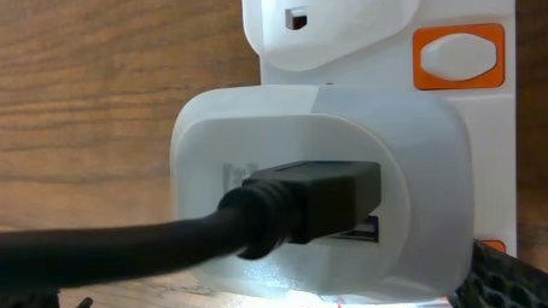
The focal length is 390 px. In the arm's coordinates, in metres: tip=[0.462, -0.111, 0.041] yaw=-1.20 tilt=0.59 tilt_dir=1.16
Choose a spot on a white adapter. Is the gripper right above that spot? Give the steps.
White adapter: at (379, 4)
Spot straight below the gripper: (236, 286)
Gap right in the picture ≈ 0.029 m
Gap up in the picture ≈ 0.070 m
Picture right, in the arm's axes = (cos(yaw), sin(yaw)) = (cos(-1.20), sin(-1.20)) = (0.362, -0.932)
Picture up, in the arm's axes = (-sin(yaw), cos(yaw)) = (0.932, 0.362)
Move = gap right × picture right + gap up × picture up = 0.029 × (0.362, -0.932) + 0.070 × (0.932, 0.362) = (0.076, -0.002) m
New position = tip + move = (0.462, -0.111) + (0.076, -0.002) = (0.538, -0.113) m
Distance to move = √(0.076² + (-0.002)²) = 0.076 m
Lined up (within 0.02 m)? 0.076 ≥ 0.02, so no
